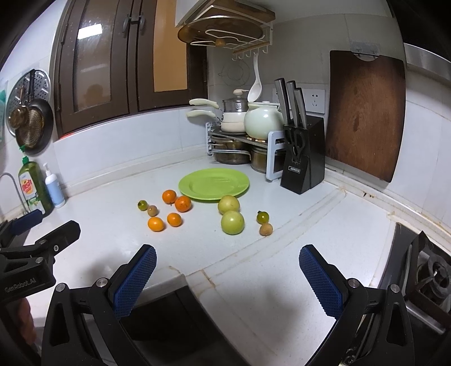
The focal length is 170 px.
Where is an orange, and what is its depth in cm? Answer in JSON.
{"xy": [182, 202], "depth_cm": 41.3}
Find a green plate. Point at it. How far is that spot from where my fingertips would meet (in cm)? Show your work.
Where the fingertips would meet: at (229, 241), depth ≈ 12.9 cm
Green plate: at (205, 184), depth ≈ 55.2 cm
Ahead = object depth − fingertip depth = 55.2 − 12.9 = 42.3 cm
Right of the fingertips ≈ -7.2 cm
Down from the fingertips ≈ -6.3 cm
Straight-line distance = √(ahead² + right² + down²) = √(42.3² + (-7.2)² + (-6.3)²) = 43.4 cm
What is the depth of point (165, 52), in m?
0.576
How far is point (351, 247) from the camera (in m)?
0.290
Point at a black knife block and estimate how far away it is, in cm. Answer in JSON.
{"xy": [299, 177], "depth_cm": 47.6}
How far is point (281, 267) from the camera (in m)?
0.273
